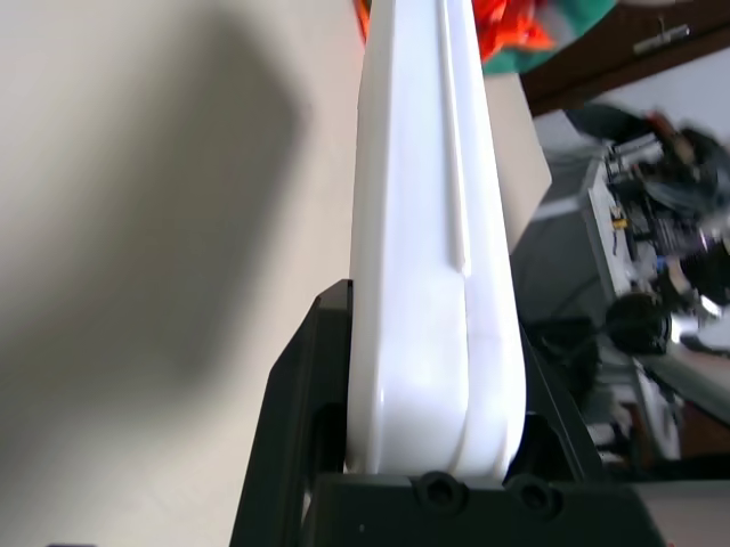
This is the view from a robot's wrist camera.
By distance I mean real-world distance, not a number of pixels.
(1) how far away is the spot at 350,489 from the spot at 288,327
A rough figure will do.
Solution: about 188 mm
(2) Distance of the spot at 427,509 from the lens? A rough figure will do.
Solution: about 60 mm
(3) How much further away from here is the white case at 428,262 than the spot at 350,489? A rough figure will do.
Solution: about 25 mm
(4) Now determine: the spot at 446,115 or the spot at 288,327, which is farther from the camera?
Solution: the spot at 288,327
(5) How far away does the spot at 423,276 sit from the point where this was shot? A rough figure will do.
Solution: about 85 mm
